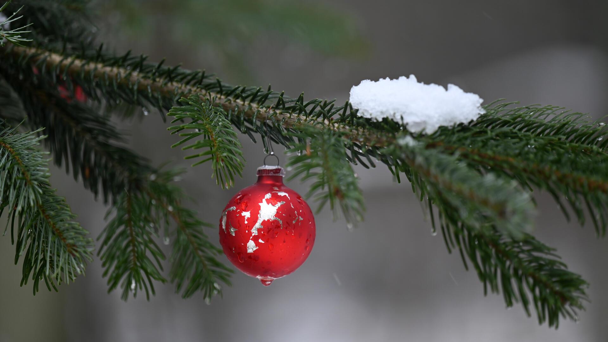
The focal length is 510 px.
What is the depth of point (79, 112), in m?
0.416
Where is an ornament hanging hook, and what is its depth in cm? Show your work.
Pixel: (270, 146)
Opposite edges: (266, 121), (276, 165)
Size in the image = √((276 - 266)² + (165 - 121)²) = 45 px
Real size ≈ 3.1 cm
Distance = focal length · real size / size in the image = 510 · 3.1 / 45 = 35.1 cm
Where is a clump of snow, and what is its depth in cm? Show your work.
Pixel: (415, 103)
Opposite edges: (351, 97), (484, 111)
Size in the image = √((484 - 351)² + (111 - 97)²) = 134 px
Real size ≈ 7.4 cm
Distance = focal length · real size / size in the image = 510 · 7.4 / 134 = 28.2 cm
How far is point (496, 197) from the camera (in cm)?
20.2
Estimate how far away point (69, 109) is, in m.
0.409
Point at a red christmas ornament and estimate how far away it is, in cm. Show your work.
Pixel: (267, 227)
Opposite edges: (264, 285), (269, 167)
Size in the image = √((269 - 264)² + (285 - 167)²) = 118 px
Real size ≈ 7.3 cm
Distance = focal length · real size / size in the image = 510 · 7.3 / 118 = 31.6 cm
